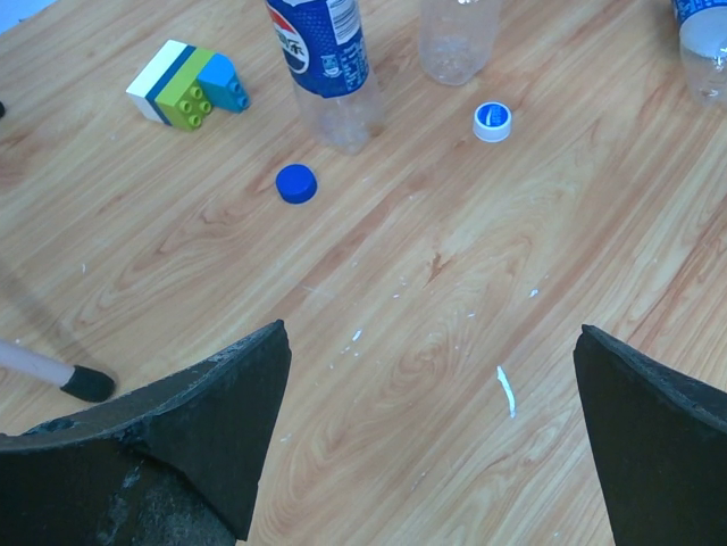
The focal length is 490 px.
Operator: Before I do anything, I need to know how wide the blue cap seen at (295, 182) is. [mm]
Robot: about 30 mm
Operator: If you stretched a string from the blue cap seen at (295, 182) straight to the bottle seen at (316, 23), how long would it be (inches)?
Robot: about 4.7 in
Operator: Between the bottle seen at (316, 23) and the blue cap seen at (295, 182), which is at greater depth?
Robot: the blue cap
